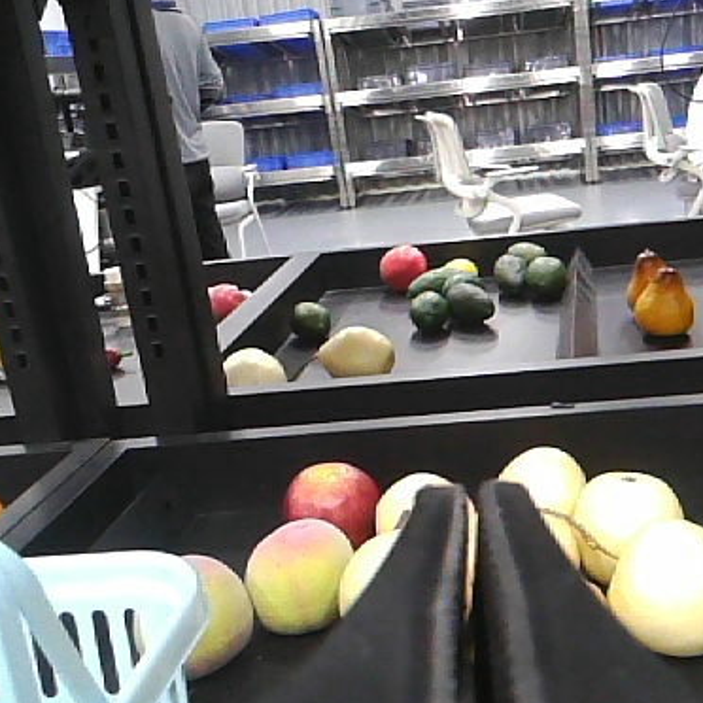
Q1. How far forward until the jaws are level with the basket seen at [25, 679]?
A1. 144 mm

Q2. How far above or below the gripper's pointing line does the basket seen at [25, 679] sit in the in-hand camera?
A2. 148 mm down

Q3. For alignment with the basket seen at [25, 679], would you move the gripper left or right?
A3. left

